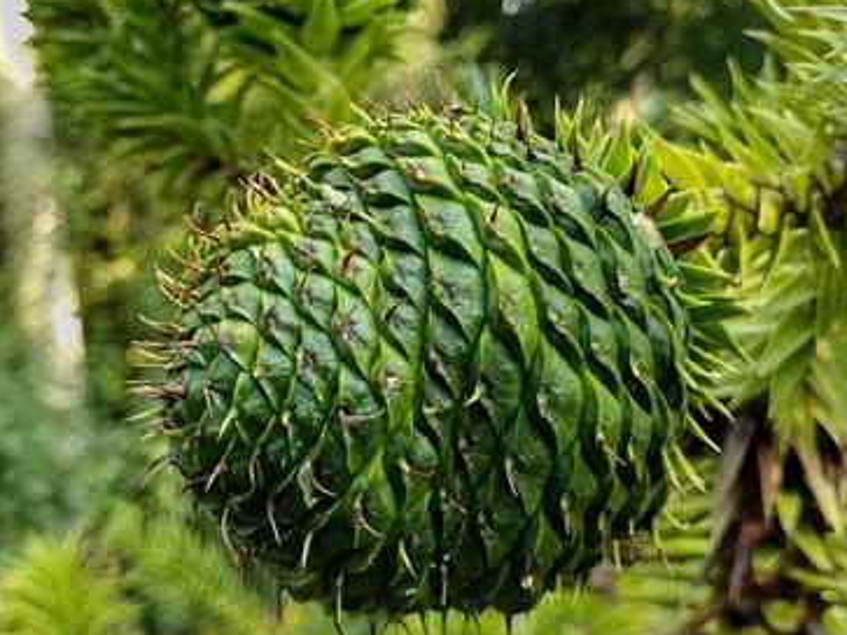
**Question:** Give me the range from the camera to the spiky green cone at pixel (428, 370).
A. 27.7 cm
B. 54.1 cm
**Answer:** B

**Question:** For my lab report, what is the width of the spiky green cone at pixel (428, 370)?
A. 14.3 cm
B. 9.1 cm
C. 5.8 cm
**Answer:** A

